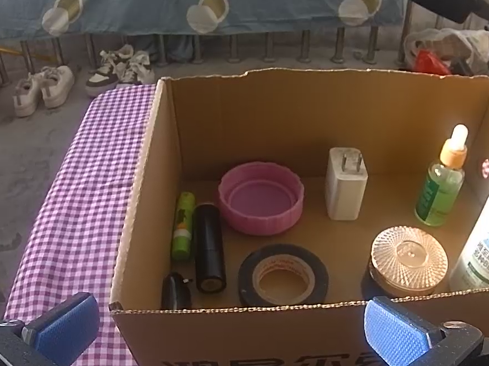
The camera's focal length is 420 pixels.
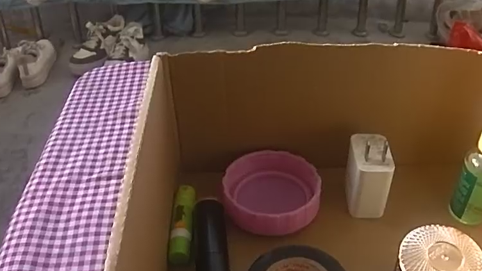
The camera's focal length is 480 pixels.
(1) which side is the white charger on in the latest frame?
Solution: Right
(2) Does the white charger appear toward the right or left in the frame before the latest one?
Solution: Right
